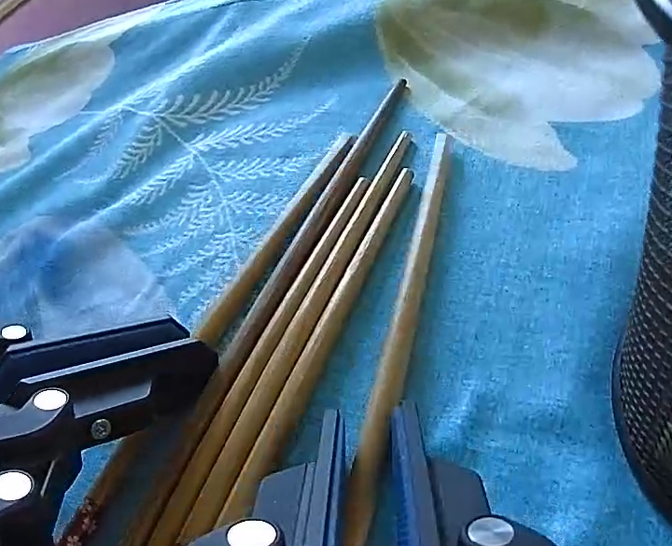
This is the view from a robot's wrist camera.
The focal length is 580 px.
Operator: does the camera sit more than 20 centimetres from point (100, 496)
Return a boolean.
Robot: False
Operator: Estimate depth: point (580, 398). Give it in cm.
Robot: 12
Operator: Is point (21, 207) at a shallower depth than point (639, 21)? Return a boolean.
Robot: False
Operator: Compared with point (98, 319), is point (605, 251) farther from the camera? Return a boolean.
Robot: False
Operator: how about point (355, 293), is it farther than 20 centimetres from the camera
Return a boolean.
Robot: False
Operator: Using depth, how far is point (355, 293) from point (580, 398)? Give it in cm.
Robot: 7
Operator: What's the straight distance from point (100, 496) over to point (98, 319)? Give it in cm.
Robot: 7
